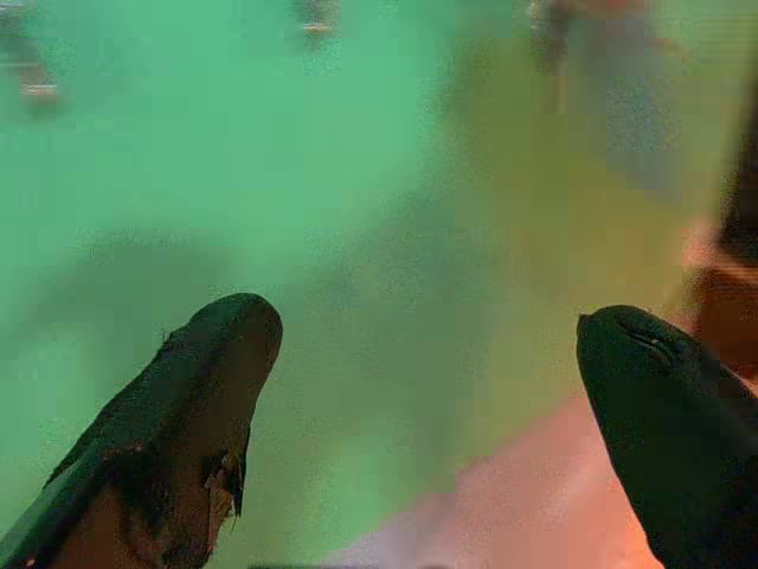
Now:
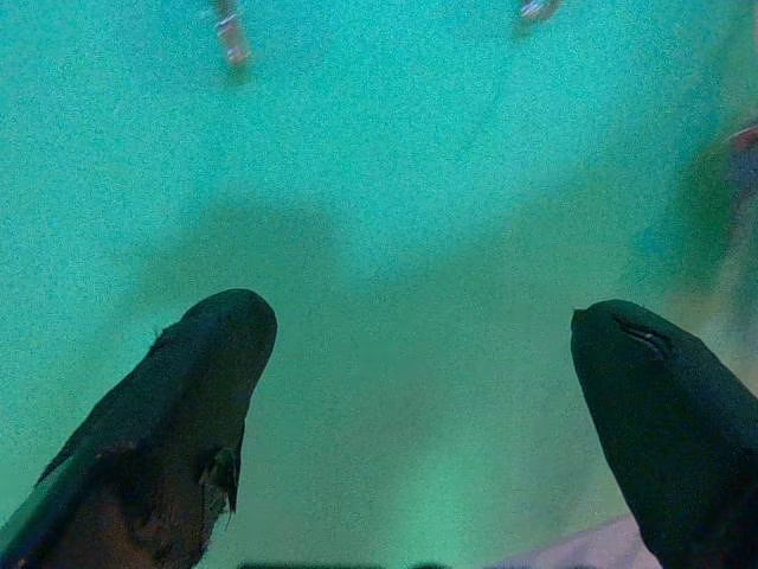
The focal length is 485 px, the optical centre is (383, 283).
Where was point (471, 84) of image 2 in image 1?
[275, 93]
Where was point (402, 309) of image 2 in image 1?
hidden
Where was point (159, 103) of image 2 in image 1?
out of view
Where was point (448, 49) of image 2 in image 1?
[246, 65]
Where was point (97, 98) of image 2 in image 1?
out of view
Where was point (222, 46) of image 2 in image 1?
[21, 86]
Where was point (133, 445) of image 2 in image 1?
on the gripper
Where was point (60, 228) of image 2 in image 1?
out of view
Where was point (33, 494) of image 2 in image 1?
on the gripper
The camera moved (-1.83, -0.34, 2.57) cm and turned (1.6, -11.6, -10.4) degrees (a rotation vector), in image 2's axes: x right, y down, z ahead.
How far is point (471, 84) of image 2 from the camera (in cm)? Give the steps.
Match in image 1: (275, 93)
Lens distortion: small
With the camera's turn undone = (275, 93) rotated by (-1.6, 11.6, 10.4) degrees = (409, 104)
Parallax in x = 409 - 471 = -62 px
Pixels from centre = 409 - 383 = 26 px
Depth = (focal length · move right - pixels from centre · move ahead) / parallax = (485 · (-1.83) - 26 · 2.57) / (-62) = (-887.55 - 66.82) / (-62) = -954.37 / (-62) = 15.4 cm
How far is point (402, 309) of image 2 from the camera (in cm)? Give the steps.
Match in image 1: hidden, so can't triangulate
Estimated depth ≈ 18.2 cm
